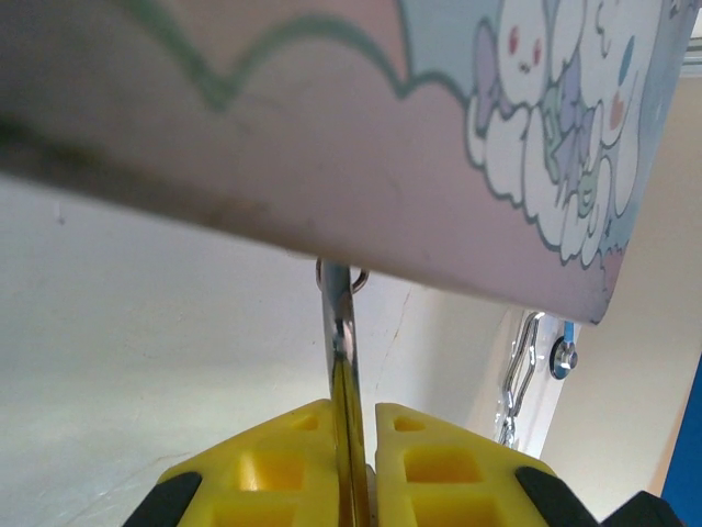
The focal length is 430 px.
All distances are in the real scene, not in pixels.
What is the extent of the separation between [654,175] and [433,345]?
594 mm

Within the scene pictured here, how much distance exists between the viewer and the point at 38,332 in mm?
79

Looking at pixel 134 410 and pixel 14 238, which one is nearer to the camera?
pixel 14 238

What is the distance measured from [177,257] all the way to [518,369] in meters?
0.305

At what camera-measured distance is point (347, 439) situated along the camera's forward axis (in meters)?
0.071

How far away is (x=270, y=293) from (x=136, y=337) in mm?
38

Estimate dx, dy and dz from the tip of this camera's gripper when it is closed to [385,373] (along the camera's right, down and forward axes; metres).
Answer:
(0.013, 0.012, 0.089)

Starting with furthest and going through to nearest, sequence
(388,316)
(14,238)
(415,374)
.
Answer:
(415,374) > (388,316) > (14,238)

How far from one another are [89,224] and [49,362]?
2.8 cm

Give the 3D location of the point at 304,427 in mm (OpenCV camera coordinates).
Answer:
(-9, 30, 79)

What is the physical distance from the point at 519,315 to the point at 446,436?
0.867 feet

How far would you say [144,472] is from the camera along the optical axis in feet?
0.339

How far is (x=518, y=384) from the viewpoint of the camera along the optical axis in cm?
34.5

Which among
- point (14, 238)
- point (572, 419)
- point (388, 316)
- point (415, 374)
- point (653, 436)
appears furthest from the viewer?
point (572, 419)

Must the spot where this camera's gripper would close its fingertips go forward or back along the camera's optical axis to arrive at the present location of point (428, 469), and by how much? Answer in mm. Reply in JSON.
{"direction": "back", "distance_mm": 21}

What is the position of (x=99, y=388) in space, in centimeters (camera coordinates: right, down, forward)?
(-5.3, 2.6, 9.1)

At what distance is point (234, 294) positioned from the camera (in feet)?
0.369

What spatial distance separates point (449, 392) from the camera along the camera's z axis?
0.801 ft

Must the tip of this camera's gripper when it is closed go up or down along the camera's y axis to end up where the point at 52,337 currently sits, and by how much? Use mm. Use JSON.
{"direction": "up", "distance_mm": 21}

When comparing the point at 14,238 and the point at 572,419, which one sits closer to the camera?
the point at 14,238

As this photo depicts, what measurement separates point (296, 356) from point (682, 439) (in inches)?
23.64

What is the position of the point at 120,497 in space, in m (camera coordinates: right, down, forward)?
(-0.054, 0.055, 0.100)

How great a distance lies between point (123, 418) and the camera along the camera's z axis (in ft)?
0.316

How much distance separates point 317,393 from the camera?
150mm

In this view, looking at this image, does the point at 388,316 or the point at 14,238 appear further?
the point at 388,316

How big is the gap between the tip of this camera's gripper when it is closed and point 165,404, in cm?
4.8

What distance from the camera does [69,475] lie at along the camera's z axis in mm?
90
